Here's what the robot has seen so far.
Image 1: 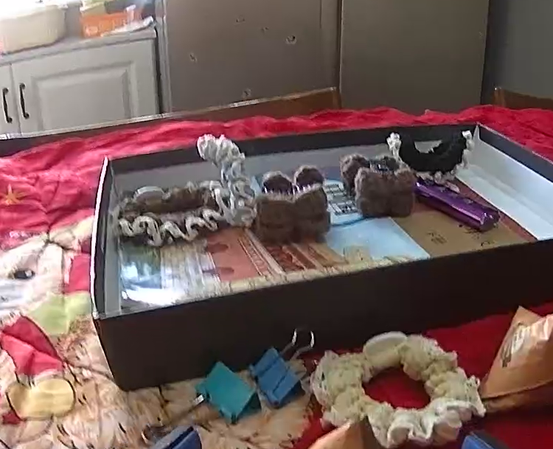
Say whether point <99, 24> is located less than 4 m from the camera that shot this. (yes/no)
Yes.
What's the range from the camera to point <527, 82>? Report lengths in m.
1.424 m.
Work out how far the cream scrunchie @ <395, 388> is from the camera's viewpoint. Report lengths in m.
0.221 m.
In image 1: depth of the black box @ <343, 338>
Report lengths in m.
0.246 m.
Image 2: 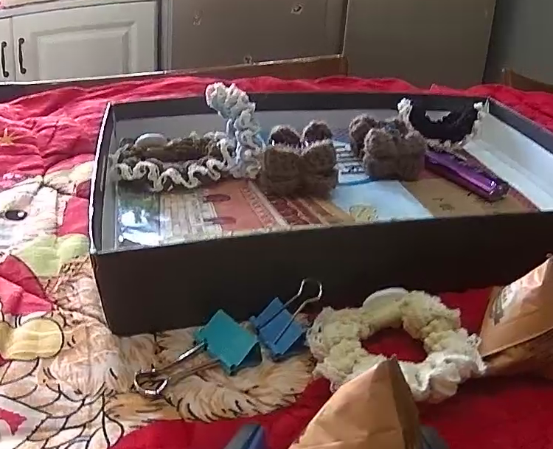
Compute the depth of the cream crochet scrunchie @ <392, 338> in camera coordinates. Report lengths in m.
0.219 m.
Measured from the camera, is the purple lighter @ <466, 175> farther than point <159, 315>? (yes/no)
Yes.
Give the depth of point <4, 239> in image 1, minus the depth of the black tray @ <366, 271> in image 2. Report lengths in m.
0.136 m.
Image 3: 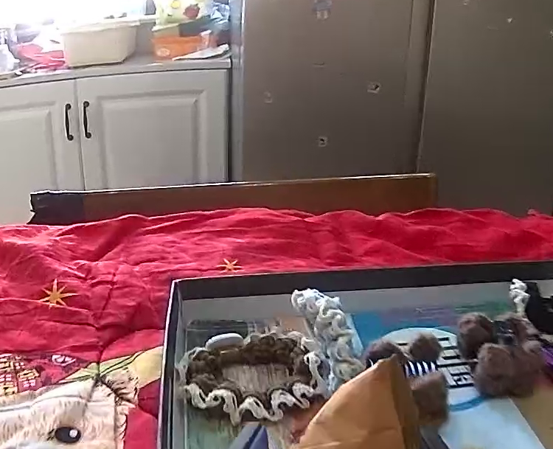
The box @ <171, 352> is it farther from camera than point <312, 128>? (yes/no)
No.
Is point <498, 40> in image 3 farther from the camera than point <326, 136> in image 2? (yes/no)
Yes.
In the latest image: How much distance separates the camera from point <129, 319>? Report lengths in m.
0.356 m.
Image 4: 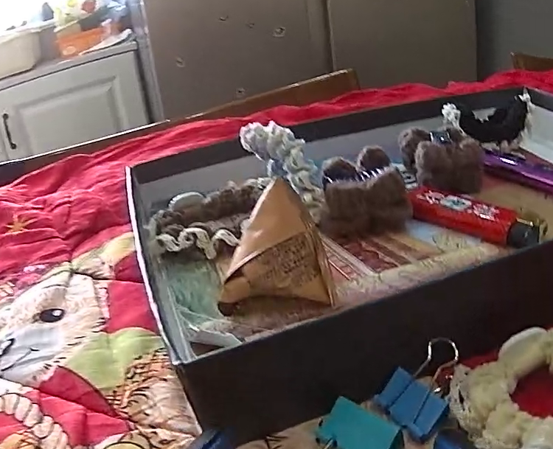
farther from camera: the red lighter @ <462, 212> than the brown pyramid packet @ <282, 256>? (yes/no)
Yes.
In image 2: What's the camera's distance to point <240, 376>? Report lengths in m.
0.202 m.
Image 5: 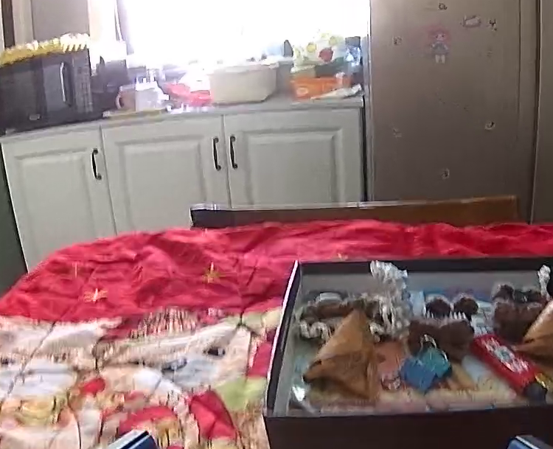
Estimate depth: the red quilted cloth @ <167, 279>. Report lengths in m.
0.551 m.
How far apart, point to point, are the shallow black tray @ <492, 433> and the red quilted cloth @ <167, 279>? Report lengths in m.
0.366 m.
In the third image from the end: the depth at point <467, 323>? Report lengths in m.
0.299 m.
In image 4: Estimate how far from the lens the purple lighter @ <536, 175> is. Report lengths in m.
0.308 m.
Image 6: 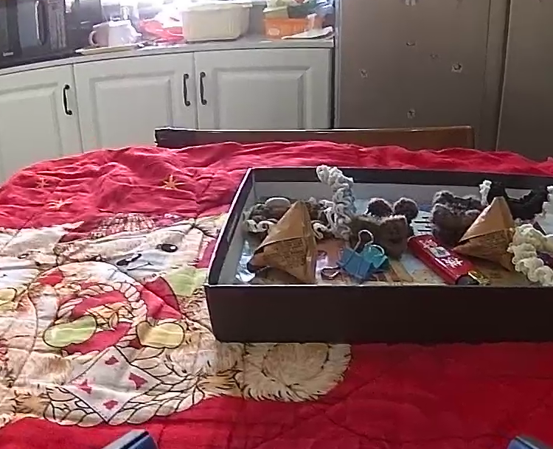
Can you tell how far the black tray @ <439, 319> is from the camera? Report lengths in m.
0.319 m.
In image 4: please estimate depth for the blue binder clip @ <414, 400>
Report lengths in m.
0.173 m.
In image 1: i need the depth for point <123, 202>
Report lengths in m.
0.363 m.
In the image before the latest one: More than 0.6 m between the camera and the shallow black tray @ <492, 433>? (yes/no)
No.
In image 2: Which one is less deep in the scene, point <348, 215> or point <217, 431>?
Point <217, 431>.
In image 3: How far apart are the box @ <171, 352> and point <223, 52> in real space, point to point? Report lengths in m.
1.505 m.
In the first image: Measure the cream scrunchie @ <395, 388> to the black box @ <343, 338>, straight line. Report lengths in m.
0.036 m.
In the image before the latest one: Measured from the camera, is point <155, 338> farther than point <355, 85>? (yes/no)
No.
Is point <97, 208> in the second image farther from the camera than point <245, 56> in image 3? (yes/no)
No.
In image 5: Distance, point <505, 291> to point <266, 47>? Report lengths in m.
1.814 m.
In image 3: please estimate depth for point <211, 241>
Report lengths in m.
0.455 m.
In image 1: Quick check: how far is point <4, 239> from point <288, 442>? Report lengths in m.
0.280 m.
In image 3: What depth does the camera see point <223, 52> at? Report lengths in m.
1.653 m.
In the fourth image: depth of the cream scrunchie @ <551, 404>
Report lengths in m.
0.166 m.
